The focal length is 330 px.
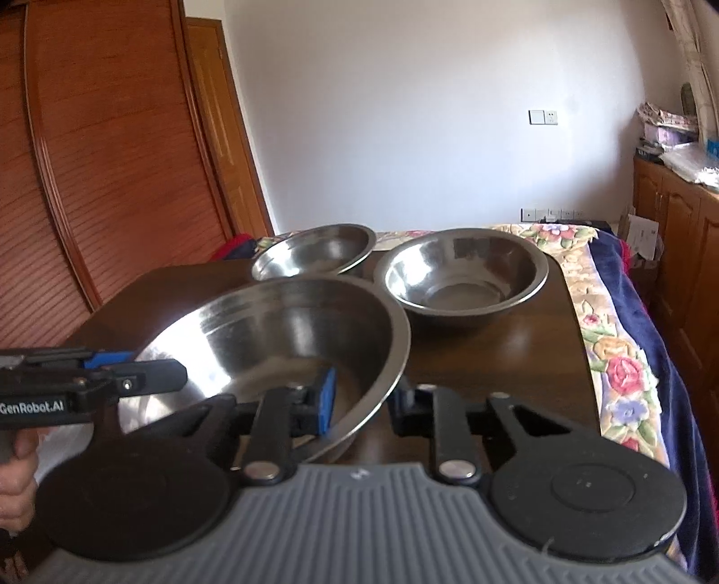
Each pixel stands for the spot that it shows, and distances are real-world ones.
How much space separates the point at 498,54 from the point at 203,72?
1.763 m

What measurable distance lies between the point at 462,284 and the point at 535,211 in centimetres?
178.8

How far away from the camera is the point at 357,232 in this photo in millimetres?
311

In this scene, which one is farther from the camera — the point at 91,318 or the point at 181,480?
the point at 91,318

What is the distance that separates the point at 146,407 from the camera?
5.73 inches

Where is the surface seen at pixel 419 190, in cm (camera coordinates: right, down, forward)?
(34.7, -65.7, 193.2)

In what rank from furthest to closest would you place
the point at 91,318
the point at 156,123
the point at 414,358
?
the point at 156,123, the point at 91,318, the point at 414,358

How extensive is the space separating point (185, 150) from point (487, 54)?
5.143ft

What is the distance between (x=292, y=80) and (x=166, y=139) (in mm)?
1176

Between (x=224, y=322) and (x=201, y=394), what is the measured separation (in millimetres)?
49

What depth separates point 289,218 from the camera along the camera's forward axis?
239.2 cm

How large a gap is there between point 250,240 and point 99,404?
1.370 meters

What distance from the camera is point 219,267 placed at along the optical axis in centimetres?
43.3

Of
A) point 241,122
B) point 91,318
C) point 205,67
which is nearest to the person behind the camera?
point 91,318

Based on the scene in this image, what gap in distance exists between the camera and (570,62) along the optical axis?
1162mm

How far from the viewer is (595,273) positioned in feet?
2.665

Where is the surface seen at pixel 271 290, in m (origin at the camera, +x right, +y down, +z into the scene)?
(-0.056, -0.005, 0.203)

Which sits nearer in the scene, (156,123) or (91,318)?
(91,318)

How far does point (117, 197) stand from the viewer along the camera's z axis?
2.747 feet

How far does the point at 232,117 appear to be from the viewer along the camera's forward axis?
1.897 meters

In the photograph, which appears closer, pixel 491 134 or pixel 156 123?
pixel 156 123

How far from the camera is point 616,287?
741 mm

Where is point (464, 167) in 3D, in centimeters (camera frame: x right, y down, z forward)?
(58.8, -75.3, 174.8)
